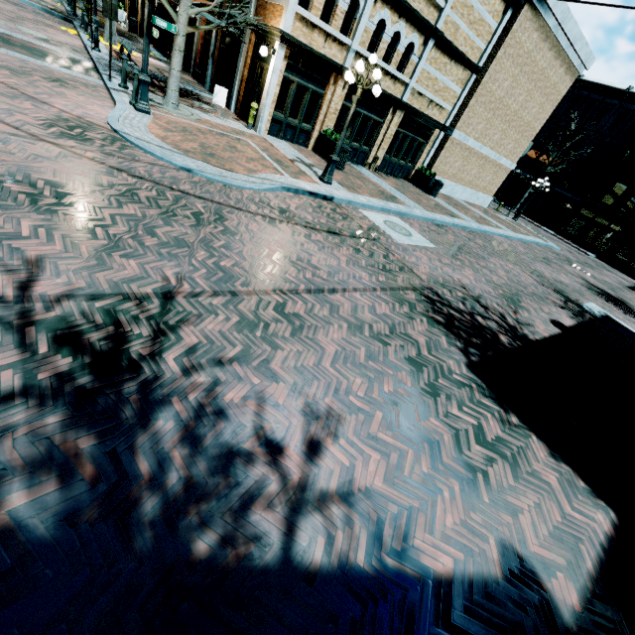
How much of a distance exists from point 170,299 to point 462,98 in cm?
2039

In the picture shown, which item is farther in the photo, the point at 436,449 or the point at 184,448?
the point at 436,449

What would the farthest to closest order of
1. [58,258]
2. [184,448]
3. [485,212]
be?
1. [485,212]
2. [58,258]
3. [184,448]

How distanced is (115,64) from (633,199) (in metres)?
40.7

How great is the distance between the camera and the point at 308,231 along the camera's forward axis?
23.9 feet

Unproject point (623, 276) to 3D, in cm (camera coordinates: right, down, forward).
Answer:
(2684, -361, 2784)

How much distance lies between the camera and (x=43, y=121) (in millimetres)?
6367

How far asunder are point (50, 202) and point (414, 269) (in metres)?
7.21

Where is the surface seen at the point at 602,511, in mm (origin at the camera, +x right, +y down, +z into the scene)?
(3524, 2396, 3922)

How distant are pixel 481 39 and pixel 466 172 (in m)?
7.79

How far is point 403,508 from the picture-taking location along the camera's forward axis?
2.94 m

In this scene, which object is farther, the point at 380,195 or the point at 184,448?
the point at 380,195

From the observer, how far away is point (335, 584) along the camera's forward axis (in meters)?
2.29

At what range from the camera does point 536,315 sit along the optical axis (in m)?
9.12

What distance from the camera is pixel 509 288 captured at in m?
10.2

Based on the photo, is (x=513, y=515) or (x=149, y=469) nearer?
(x=149, y=469)

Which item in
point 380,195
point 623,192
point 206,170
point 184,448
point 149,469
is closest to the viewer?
point 149,469

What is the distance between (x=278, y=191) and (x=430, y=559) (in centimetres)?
836

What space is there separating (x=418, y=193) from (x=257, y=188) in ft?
40.5

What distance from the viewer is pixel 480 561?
112 inches

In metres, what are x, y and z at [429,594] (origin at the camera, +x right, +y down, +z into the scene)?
(0.87, 2.15, 2.47)

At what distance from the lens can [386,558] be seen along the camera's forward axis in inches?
100

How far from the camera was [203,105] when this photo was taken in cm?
1305
